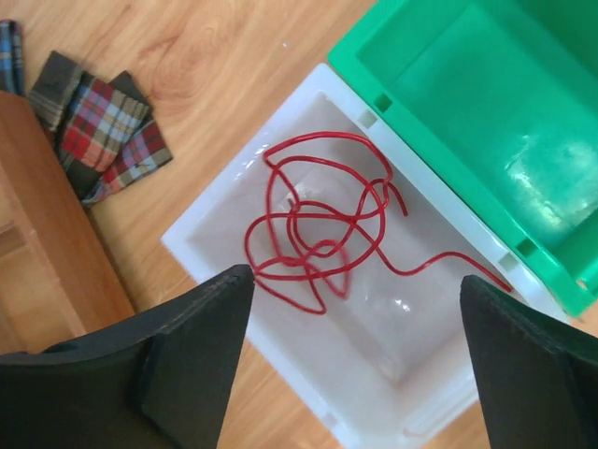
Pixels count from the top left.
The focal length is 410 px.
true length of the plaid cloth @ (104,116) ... 7.0 cm
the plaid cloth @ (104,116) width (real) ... 4.6 cm
